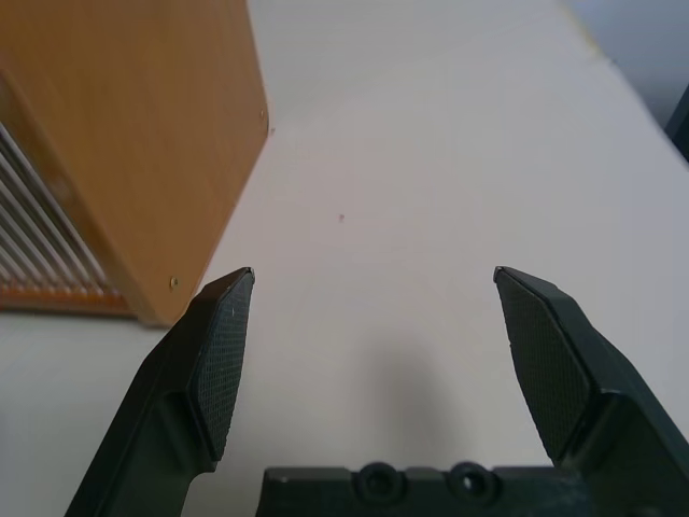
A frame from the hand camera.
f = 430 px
A straight line from the surface at (154, 152) to the surface at (651, 152) would be twenty-seven centimetres long.
By my estimate, the surface at (592, 341) is seven centimetres from the camera.
Looking through the camera, the surface at (651, 152) is about twenty-four centimetres away.
By my estimate, the surface at (226, 200) is twenty-three centimetres from the camera.
